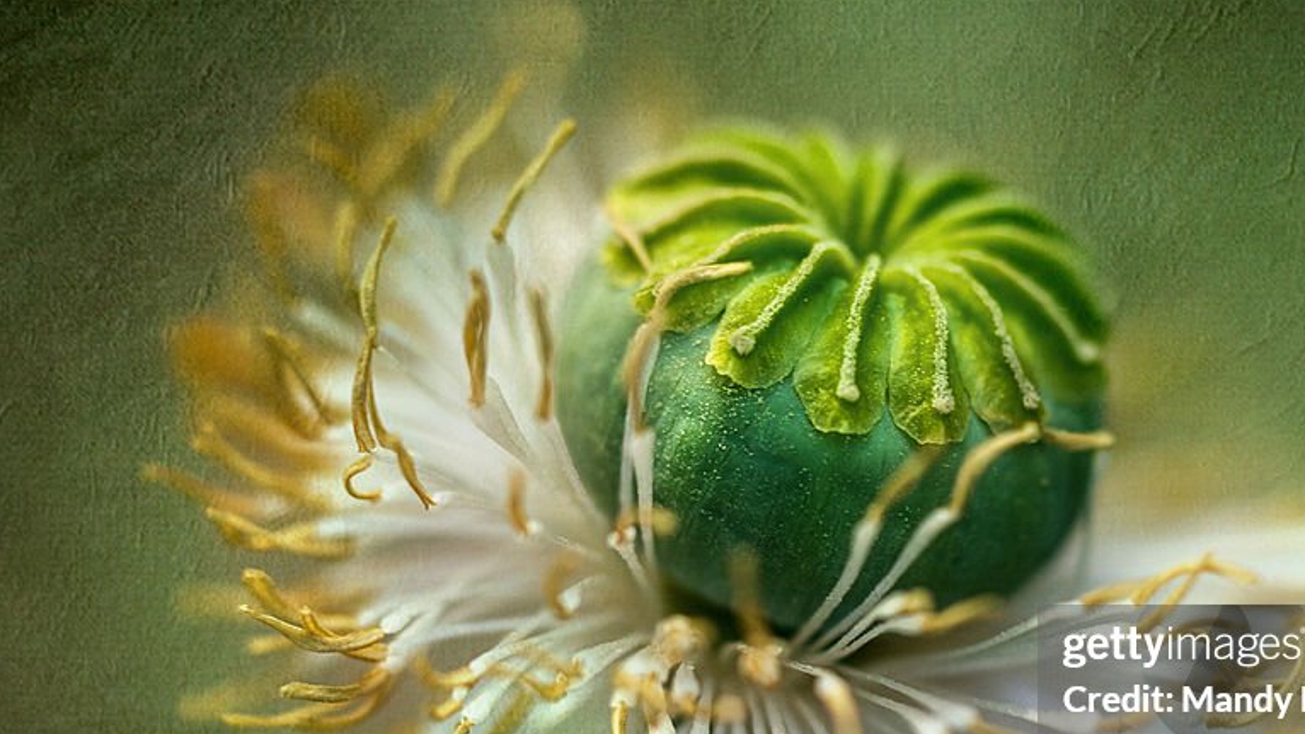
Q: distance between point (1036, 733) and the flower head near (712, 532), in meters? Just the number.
0.017
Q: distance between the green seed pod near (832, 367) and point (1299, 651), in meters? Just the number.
0.024
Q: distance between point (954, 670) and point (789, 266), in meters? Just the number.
0.017
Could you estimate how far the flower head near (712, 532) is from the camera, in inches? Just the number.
4.1
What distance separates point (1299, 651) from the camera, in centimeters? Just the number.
11.4
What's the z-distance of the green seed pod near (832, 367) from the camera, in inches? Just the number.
4.0
